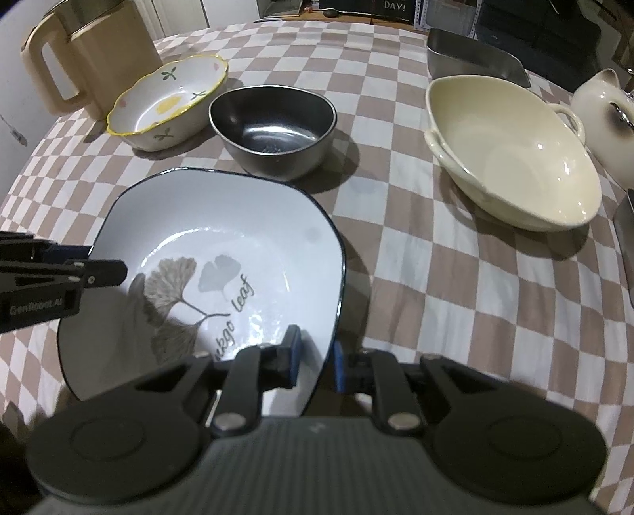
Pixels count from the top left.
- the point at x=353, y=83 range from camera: 0.287 meters
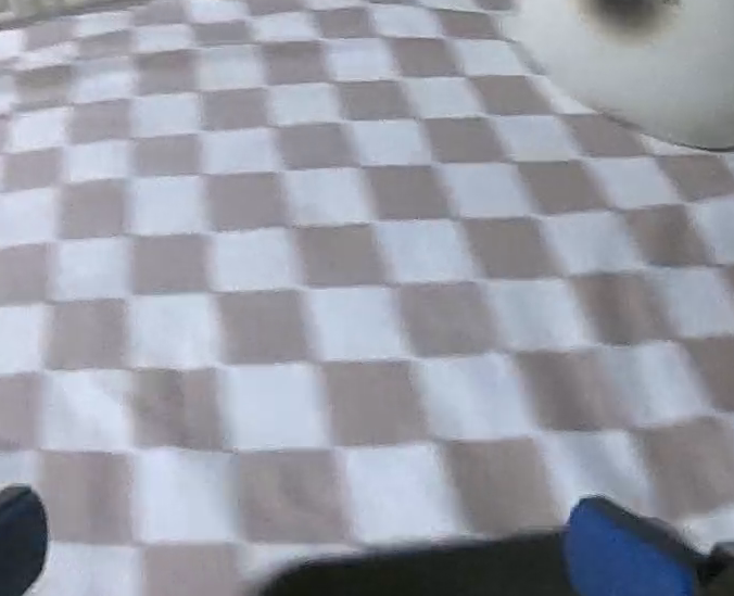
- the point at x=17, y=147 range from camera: 0.442 meters
